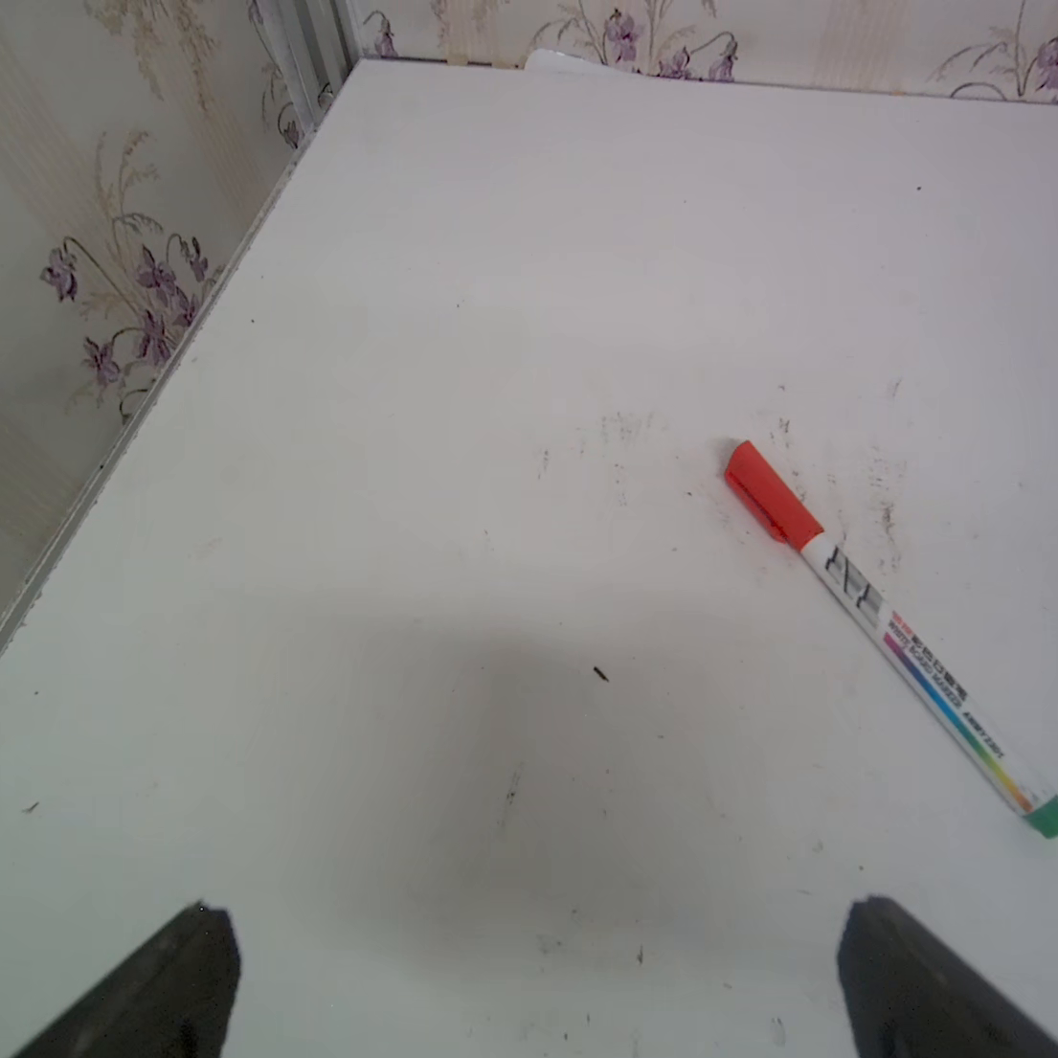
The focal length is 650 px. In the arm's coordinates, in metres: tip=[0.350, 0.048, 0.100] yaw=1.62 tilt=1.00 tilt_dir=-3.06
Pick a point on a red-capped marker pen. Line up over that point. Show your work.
Red-capped marker pen: pixel (895, 637)
Spot straight below the gripper: (562, 948)
Gap right in the image ≈ 0.106 m
Gap up in the image ≈ 0.079 m
Image right, in the arm's axes = (cos(yaw), sin(yaw)) = (cos(1.62), sin(1.62)) = (-0.049, 0.999)
Image up, in the arm's axes = (-sin(yaw), cos(yaw)) = (-0.999, -0.049)
Move = gap right × image right + gap up × image up = 0.106 × (-0.049, 0.999) + 0.079 × (-0.999, -0.049) = (-0.084, 0.102) m
Target = tip + move = (0.350, 0.048) + (-0.084, 0.102) = (0.266, 0.150) m
Length of the move = √((-0.084)² + 0.102²) = 0.132 m
Already lined up (within 0.02 m)? 0.132 ≥ 0.02, so no
